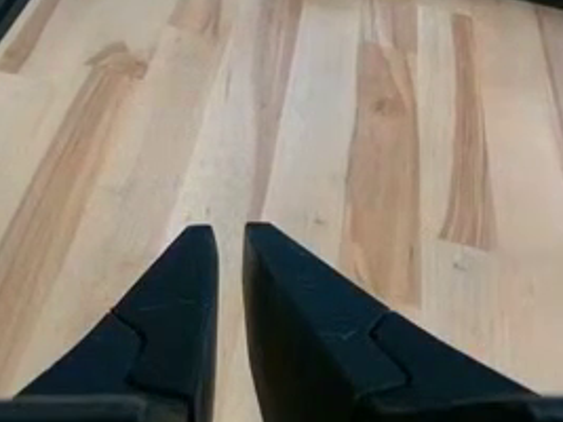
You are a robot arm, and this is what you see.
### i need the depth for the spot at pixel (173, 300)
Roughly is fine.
approx. 79 millimeters

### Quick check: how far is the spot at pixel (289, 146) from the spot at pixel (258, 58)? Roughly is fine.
approx. 83 millimeters

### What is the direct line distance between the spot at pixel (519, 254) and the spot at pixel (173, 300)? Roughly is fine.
approx. 356 millimeters

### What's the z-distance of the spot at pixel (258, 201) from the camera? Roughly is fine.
approx. 383 millimeters

